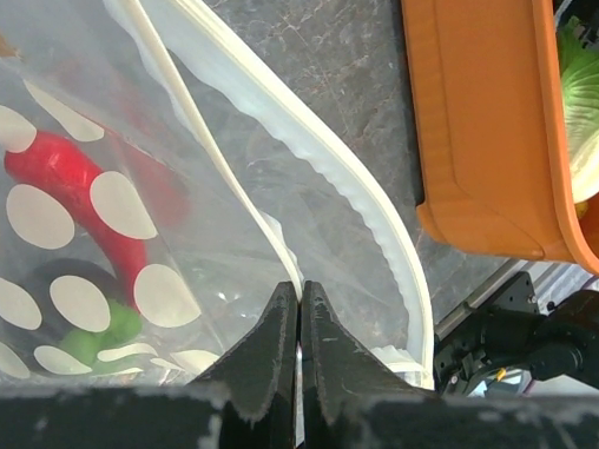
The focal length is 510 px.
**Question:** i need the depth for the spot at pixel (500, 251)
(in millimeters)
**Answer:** 461 millimeters or so.

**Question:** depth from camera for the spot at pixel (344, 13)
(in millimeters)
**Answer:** Roughly 470 millimeters.

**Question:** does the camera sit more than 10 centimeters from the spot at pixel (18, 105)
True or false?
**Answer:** True

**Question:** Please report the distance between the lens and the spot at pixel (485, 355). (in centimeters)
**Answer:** Its depth is about 55.5 centimeters.

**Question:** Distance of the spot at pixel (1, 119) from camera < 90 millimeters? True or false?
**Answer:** False

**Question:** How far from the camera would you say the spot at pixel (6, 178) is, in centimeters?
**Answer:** 20.7 centimeters.

